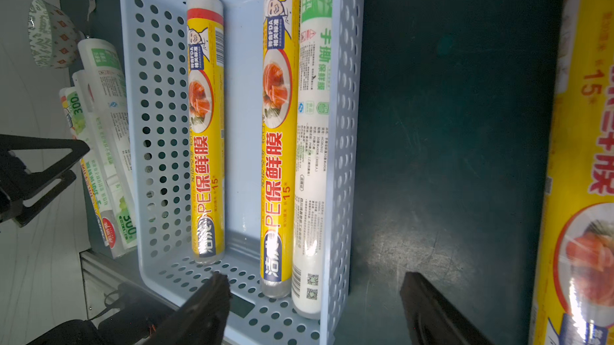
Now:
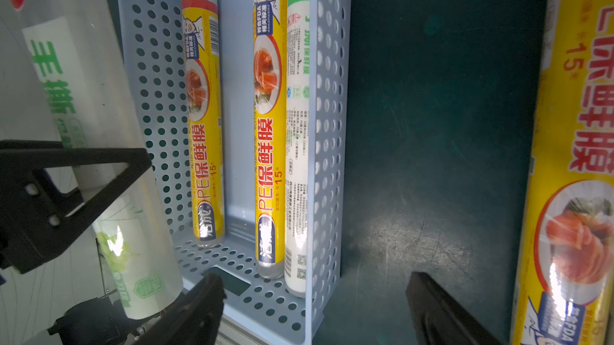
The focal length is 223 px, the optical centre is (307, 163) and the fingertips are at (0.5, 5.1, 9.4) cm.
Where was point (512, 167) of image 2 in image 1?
[525, 186]
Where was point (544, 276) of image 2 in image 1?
[565, 297]
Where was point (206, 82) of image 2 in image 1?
[210, 93]
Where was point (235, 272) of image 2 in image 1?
[237, 291]
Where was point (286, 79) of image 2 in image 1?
[298, 93]
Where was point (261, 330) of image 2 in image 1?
out of view
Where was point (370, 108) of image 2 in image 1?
[380, 124]
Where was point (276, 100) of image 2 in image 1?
[286, 114]
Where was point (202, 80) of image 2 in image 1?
[206, 92]
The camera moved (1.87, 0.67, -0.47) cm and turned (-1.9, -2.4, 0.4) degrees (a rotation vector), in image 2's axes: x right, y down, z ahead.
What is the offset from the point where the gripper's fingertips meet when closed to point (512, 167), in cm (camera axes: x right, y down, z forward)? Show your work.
Same point in image 1: (525, 186)
Lens distortion: small
Corrected for the turn = (525, 186) rotated by (1.9, 2.4, -0.4) degrees = (544, 178)
Shift in x = 544 - 512 = 32 px
Pixels from centre = 544 - 307 = 237 px
Depth = (focal length · move right - pixels from centre · move ahead) / shift = (223 · 1.87 - 237 · (-0.47)) / 32 = (417.01 - (-111.39)) / 32 = 528.4 / 32 = 16.5 cm
Right of the camera = (x - centre x) · depth / focal length = (512 - 307) · 16.5 / 223 = 15.2 cm
Down from the camera = (y - centre y) · depth / focal length = (167 - 163) · 16.5 / 223 = 0.3 cm
From the fingertips = (right, down, depth) - fingertips = (15.2, 0.3, 16.5) - (0.5, 5.1, 9.4) = (14.7, -4.8, 7.1) cm
Between the fingers? no
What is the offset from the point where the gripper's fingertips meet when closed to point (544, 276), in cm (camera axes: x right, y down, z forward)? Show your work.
Same point in image 1: (565, 297)
Lens distortion: small
Corrected for the turn = (565, 297) rotated by (1.9, 2.4, -0.4) degrees = (583, 292)
Shift in x = 583 - 544 = 39 px
Pixels from centre = 583 - 307 = 276 px
Depth = (focal length · move right - pixels from centre · move ahead) / shift = (223 · 1.87 - 276 · (-0.47)) / 39 = (417.01 - (-129.72)) / 39 = 546.73 / 39 = 14.0 cm
Right of the camera ≈ 14.9 cm
Down from the camera ≈ 6.7 cm
From the fingertips = (right, down, depth) - fingertips = (14.9, 6.7, 14.0) - (0.5, 5.1, 9.4) = (14.4, 1.6, 4.6) cm
Between the fingers? no
